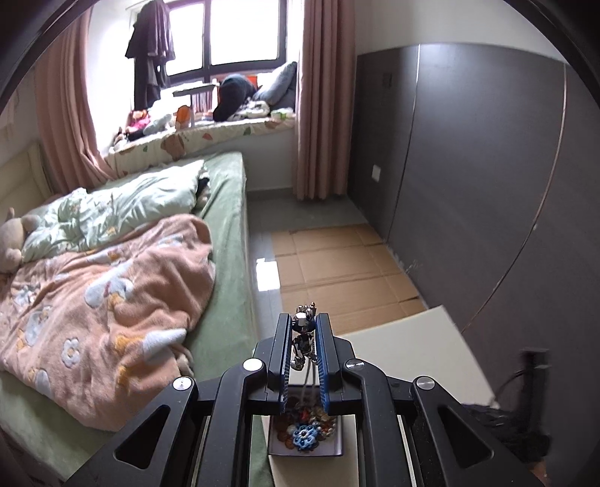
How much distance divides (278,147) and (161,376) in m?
1.600

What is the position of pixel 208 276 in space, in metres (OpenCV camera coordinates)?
(-0.217, 0.038, 0.505)

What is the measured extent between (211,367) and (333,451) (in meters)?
0.261

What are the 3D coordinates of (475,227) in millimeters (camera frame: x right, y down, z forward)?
(636, -120, 663)

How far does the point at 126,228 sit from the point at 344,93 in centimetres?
146.3

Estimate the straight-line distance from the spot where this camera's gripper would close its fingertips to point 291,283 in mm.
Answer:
1013

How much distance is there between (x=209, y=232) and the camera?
0.644 m

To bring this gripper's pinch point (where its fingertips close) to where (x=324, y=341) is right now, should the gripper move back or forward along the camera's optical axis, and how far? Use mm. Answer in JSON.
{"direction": "back", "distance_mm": 35}

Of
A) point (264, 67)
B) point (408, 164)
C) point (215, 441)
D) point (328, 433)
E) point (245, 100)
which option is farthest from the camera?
point (264, 67)

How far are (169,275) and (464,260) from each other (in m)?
0.974

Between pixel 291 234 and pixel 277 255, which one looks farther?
pixel 291 234

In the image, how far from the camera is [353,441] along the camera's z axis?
0.277 m

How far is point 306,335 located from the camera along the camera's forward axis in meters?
0.122

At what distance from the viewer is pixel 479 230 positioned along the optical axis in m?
0.649

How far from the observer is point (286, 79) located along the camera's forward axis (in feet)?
4.520

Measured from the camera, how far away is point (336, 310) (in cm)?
101.1

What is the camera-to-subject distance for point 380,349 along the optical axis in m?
0.406

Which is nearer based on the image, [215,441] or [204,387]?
[215,441]

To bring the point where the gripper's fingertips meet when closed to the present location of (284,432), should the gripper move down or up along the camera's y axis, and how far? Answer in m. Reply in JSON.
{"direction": "down", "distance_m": 0.227}

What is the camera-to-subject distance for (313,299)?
1.060 meters

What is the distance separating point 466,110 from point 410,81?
1.304ft

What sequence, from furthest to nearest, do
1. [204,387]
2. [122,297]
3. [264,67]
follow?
[264,67], [122,297], [204,387]

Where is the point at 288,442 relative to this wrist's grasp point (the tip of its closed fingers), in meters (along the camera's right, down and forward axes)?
(-0.020, 0.238, 0.135)

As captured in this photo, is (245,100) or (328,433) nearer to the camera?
(328,433)

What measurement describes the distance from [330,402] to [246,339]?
406mm

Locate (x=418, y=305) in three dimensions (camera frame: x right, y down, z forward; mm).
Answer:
(567, 222, 1008)

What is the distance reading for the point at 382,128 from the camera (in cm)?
113.5
